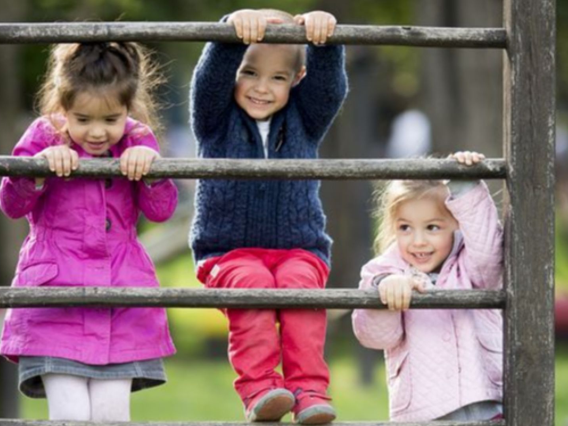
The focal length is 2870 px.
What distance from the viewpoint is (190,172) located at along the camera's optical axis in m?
6.42

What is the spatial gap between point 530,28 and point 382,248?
4.25 ft

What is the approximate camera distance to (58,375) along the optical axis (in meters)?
7.04

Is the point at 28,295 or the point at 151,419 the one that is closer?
the point at 28,295

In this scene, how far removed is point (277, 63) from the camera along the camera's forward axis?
24.6 ft

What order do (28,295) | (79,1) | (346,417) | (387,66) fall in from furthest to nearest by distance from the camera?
(387,66) → (346,417) → (79,1) → (28,295)

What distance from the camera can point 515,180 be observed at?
6.59m

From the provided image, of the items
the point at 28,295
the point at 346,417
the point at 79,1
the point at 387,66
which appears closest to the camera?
the point at 28,295

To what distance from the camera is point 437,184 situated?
748 cm

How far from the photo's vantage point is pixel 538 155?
6.60m

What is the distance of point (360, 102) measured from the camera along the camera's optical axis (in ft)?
82.8

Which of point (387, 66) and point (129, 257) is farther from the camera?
point (387, 66)

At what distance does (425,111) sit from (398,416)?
15705mm

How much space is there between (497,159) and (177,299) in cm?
85

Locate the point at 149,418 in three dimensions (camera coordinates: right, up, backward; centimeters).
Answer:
(-106, -162, -2260)

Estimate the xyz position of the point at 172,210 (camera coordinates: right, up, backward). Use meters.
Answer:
(-0.28, 0.01, -7.13)

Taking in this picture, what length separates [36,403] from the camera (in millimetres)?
26221

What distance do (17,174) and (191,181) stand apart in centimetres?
2111

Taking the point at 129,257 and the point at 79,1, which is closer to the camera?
the point at 129,257

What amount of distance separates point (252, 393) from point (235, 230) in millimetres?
608

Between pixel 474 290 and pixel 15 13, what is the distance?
11.6 m

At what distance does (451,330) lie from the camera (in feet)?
23.8

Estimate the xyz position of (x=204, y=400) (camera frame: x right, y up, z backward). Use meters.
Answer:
(-0.68, -1.61, -24.62)
